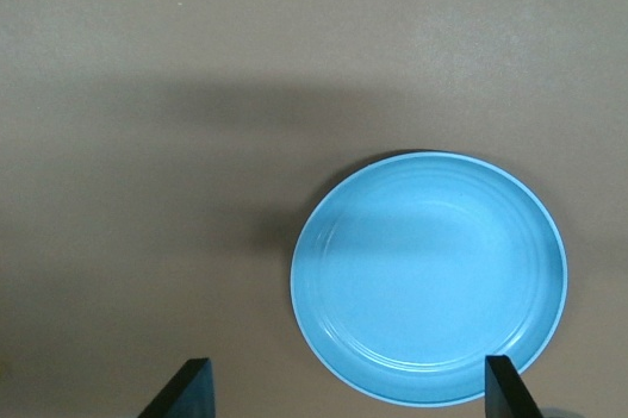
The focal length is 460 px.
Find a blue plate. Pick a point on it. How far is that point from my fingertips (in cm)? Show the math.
Where the fingertips would meet: pixel (349, 362), depth ≈ 16.4 cm
Blue plate: pixel (429, 269), depth ≈ 34.5 cm
Ahead = object depth − fingertip depth = 34.5 − 16.4 = 18.1 cm
Right of the fingertips ≈ 4.8 cm
Down from the fingertips ≈ -0.4 cm
Total distance = √(ahead² + right² + down²) = √(18.1² + 4.8² + (-0.4)²) = 18.7 cm
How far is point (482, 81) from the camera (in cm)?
31.6
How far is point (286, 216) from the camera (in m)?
0.342
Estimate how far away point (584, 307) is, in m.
0.355
